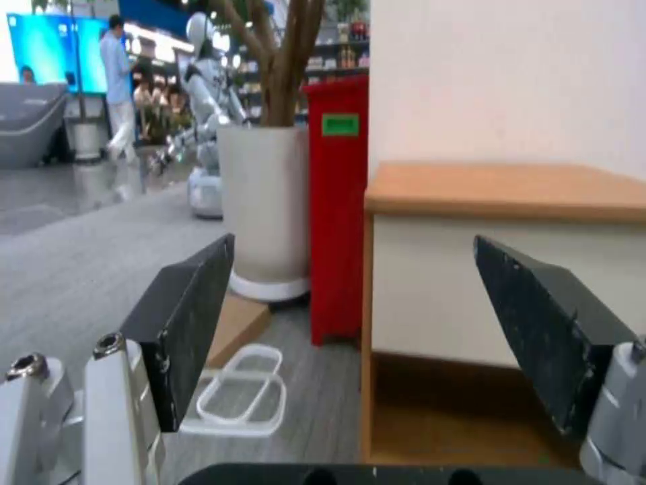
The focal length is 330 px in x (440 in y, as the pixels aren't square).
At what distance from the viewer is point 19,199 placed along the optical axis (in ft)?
9.56

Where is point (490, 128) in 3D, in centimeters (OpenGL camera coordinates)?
(34.1, 17.3, -66.6)

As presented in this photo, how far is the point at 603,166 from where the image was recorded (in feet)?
2.09

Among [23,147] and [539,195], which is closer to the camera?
[539,195]

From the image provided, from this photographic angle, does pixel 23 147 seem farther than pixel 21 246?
Yes

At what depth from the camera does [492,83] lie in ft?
2.13

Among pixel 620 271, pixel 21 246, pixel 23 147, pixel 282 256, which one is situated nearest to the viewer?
pixel 620 271

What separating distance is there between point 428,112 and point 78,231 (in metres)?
2.26

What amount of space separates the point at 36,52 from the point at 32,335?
529.4 centimetres

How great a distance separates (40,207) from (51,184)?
97.7 cm

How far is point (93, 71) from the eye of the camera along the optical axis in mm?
4942

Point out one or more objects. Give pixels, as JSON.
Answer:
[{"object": "table", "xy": [512, 188]}]

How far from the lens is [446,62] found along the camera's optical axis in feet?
2.16

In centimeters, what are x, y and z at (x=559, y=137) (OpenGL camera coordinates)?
(46.5, 15.4, -64.2)

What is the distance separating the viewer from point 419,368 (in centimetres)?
79.4

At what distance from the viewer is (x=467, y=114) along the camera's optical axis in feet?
2.20

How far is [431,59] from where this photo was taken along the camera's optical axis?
66.3cm

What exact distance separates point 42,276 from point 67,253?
270 millimetres
